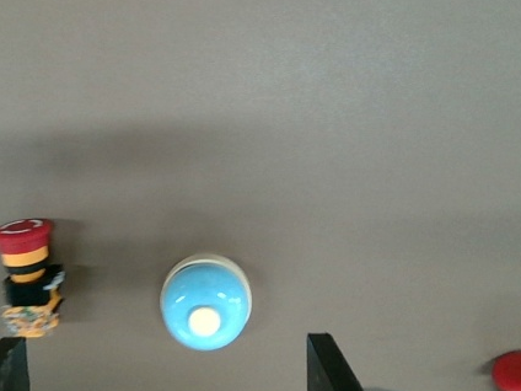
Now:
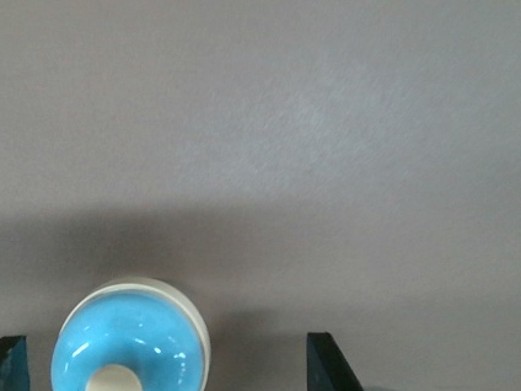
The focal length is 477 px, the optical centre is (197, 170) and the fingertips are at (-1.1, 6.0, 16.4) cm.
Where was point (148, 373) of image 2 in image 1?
[220, 311]
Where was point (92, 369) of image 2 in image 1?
[190, 308]
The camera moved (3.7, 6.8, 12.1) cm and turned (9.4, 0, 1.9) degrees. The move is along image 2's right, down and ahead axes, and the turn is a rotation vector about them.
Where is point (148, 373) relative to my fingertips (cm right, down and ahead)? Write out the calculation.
In image 1: (220, 311)
Lens distortion: small
Without the rotation = (220, 311) rotated by (-9.4, 0, -1.9) degrees = (228, 400)
Shift in x = 228 − 148 = 80 px
Pixels from centre = 228 − 197 = 31 px
Depth = (focal length × move right − pixels from centre × move ahead) ÷ shift = (477 × 3.7 − 31 × 12.1) ÷ 80 = (1764.9 − 375.1) ÷ 80 = 1389.8 ÷ 80 = 17.4 cm
Right of the camera = (x − centre x) × depth ÷ focal length = (148 − 197) × 17.4 ÷ 477 = -1.8 cm
Down from the camera = (y − centre y) × depth ÷ focal length = (373 − 170) × 17.4 ÷ 477 = 7.4 cm
From the fingertips = (right, down, depth) − fingertips = (-1.8, 7.4, 17.4) − (-1.1, 6.0, 16.4) = (-0.7, 1.4, 1.0) cm
Between the fingers? maybe
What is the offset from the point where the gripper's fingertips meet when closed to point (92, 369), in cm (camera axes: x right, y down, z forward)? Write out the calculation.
In image 1: (190, 308)
Lens distortion: small
Without the rotation = (190, 308) rotated by (-9.4, 0, -1.9) degrees = (196, 398)
Shift in x = 196 − 92 = 104 px
Pixels from centre = 196 − 197 = -1 px
Depth = (focal length × move right − pixels from centre × move ahead) ÷ shift = (477 × 3.7 − (-1) × 12.1) ÷ 104 = (1764.9 − (-12.1)) ÷ 104 = 1777 ÷ 104 = 17.1 cm
Right of the camera = (x − centre x) × depth ÷ focal length = (92 − 197) × 17.1 ÷ 477 = -3.8 cm
Down from the camera = (y − centre y) × depth ÷ focal length = (369 − 170) × 17.1 ÷ 477 = 7.1 cm
From the fingertips = (right, down, depth) − fingertips = (-3.8, 7.1, 17.1) − (-1.1, 6.0, 16.4) = (-2.7, 1.1, 0.7) cm
Between the fingers? maybe
